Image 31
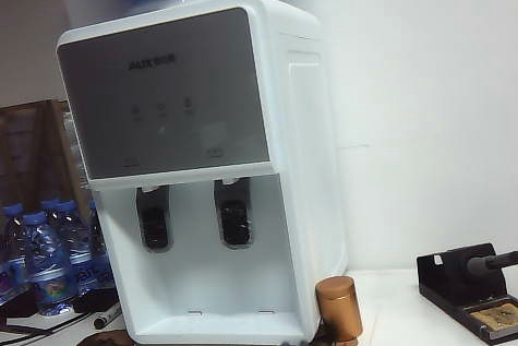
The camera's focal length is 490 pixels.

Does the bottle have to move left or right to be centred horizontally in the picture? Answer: Right.
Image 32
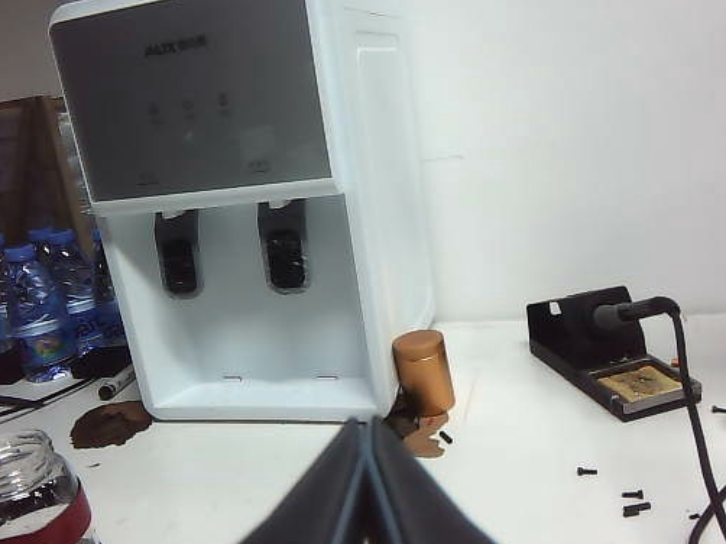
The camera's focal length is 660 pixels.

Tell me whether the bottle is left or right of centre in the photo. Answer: Left.
